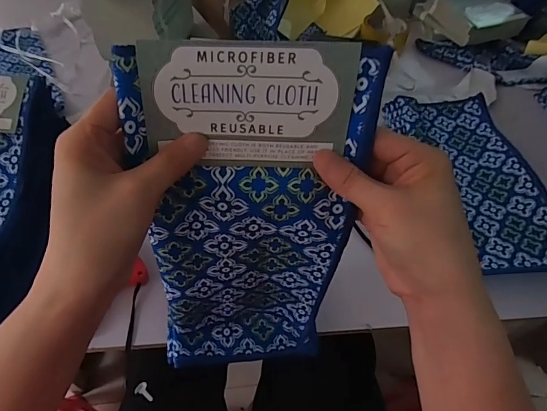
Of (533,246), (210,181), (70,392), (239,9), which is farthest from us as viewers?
(70,392)

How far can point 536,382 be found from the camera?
0.711 metres

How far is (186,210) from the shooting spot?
0.256 metres

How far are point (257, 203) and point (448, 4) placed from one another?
80.1 centimetres

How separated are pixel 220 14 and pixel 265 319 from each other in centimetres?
61.4

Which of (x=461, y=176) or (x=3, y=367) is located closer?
(x=3, y=367)

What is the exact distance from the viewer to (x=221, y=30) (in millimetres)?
783

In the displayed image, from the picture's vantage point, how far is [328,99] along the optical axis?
221 millimetres

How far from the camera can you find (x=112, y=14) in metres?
0.581

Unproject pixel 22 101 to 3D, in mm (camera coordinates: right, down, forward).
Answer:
(-283, -117, 416)

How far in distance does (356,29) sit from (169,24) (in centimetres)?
38.4

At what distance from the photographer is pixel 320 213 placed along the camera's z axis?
0.259m

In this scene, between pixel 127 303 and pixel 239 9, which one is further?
pixel 239 9

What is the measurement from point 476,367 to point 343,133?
0.149 m

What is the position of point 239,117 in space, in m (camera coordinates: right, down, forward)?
(-0.020, -0.052, 0.226)

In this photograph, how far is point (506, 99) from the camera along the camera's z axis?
0.778 m

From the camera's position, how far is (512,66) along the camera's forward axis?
80.0 cm

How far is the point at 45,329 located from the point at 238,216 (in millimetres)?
129

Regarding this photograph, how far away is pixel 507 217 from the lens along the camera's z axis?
517mm

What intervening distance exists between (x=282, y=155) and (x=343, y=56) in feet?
0.215

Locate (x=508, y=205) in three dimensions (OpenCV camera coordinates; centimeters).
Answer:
(30.5, 0.1, 52.9)

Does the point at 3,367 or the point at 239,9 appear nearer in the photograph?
the point at 3,367

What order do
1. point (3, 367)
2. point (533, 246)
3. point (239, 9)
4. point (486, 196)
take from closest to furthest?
1. point (3, 367)
2. point (533, 246)
3. point (486, 196)
4. point (239, 9)
